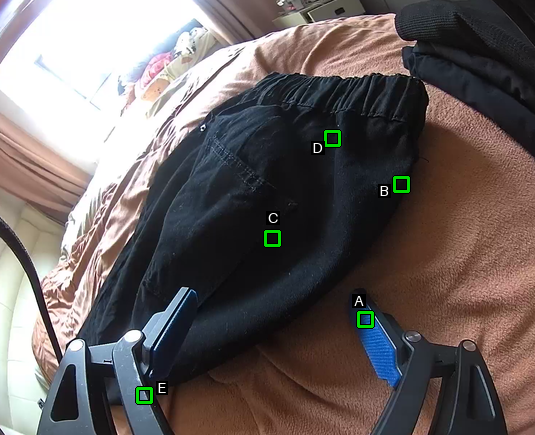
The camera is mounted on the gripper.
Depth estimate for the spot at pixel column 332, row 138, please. 15.0 centimeters
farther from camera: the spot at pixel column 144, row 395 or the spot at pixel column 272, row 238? the spot at pixel column 272, row 238
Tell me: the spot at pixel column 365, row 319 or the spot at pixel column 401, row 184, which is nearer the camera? the spot at pixel column 365, row 319
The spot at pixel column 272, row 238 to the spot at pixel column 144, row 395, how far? 11.2 centimeters
